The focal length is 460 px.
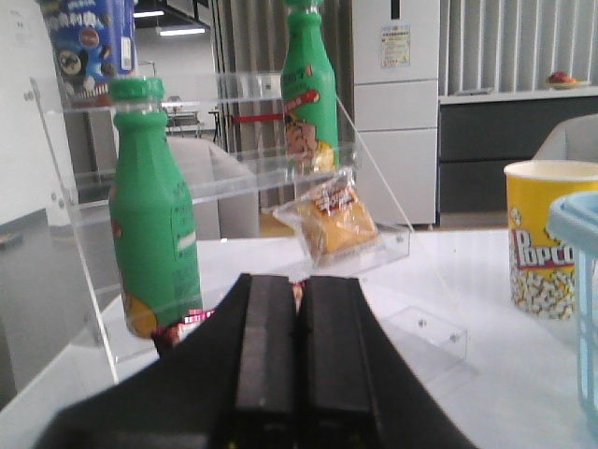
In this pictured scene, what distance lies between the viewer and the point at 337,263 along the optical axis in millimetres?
485

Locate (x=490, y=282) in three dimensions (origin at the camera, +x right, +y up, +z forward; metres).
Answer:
(0.283, -0.118, 0.685)

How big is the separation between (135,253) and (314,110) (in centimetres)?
26.0

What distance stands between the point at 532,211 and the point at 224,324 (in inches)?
21.58

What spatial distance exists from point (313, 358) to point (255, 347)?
0.037ft

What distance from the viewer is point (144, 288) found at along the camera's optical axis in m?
0.373

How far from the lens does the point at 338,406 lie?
7.1cm

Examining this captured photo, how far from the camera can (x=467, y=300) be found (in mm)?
637

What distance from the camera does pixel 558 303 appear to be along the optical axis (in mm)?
565

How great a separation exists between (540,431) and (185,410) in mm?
427

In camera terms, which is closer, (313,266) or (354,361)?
(354,361)

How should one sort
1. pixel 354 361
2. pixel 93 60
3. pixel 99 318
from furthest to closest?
pixel 93 60 > pixel 99 318 > pixel 354 361

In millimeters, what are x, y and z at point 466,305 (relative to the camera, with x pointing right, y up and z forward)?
(225, -137, 622)

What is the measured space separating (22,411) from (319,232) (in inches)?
13.65

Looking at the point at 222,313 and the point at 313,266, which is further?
the point at 313,266

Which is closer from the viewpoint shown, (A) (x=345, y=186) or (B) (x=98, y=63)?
(B) (x=98, y=63)

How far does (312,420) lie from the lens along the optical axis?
0.232ft

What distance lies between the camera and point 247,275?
4.49 inches

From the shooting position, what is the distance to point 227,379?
0.073 metres

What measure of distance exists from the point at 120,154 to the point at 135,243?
0.072 m

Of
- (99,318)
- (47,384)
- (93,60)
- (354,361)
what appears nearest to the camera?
(354,361)

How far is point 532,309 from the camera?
1.911 feet

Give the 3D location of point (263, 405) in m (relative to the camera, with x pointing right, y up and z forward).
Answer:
(-0.006, -0.031, 0.072)
